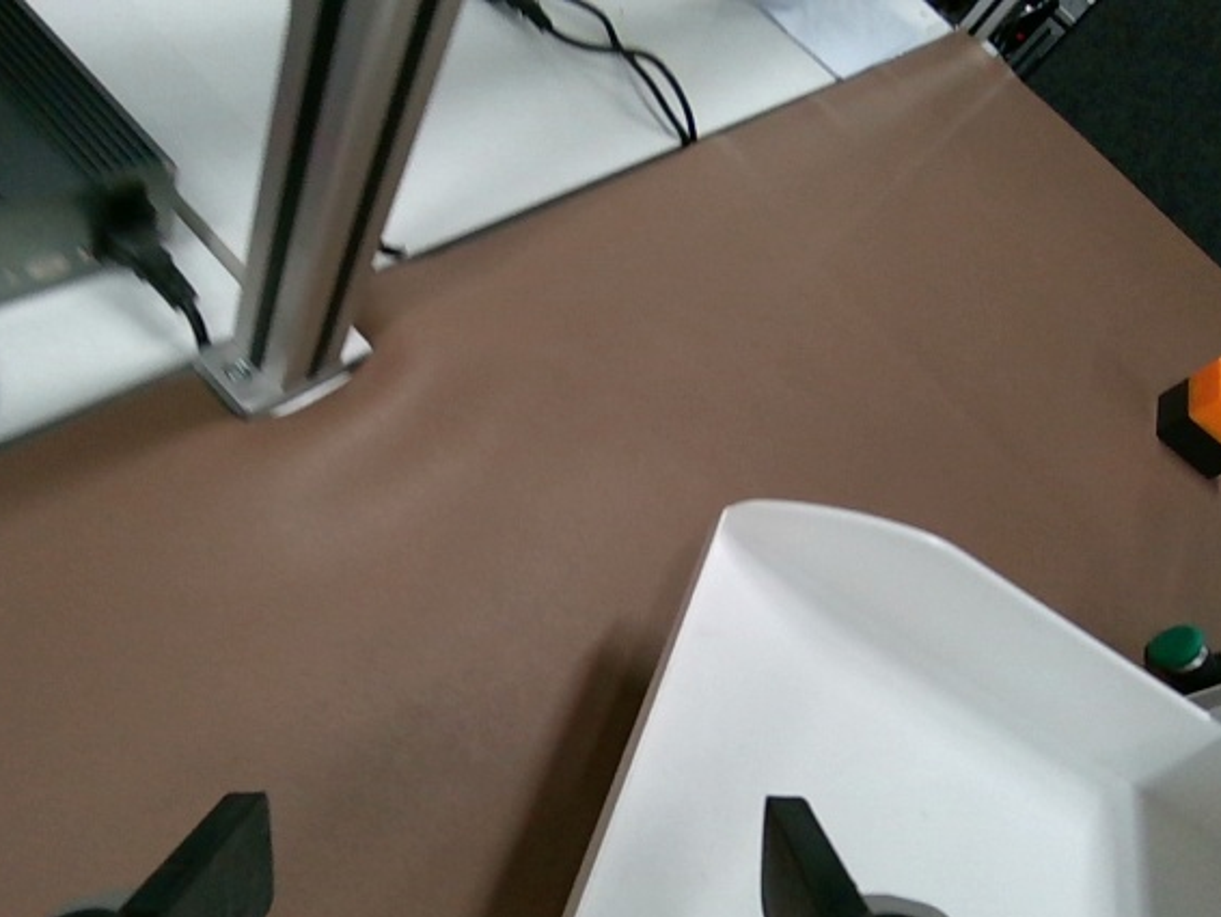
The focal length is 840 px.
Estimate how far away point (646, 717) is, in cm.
31.4
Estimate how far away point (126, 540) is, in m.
0.342
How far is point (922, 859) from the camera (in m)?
0.340
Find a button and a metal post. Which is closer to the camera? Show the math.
Button: at (1176, 648), depth ≈ 58.3 cm
Metal post: at (318, 216), depth ≈ 31.7 cm
Comparison: 31.7 < 58.3
Answer: metal post
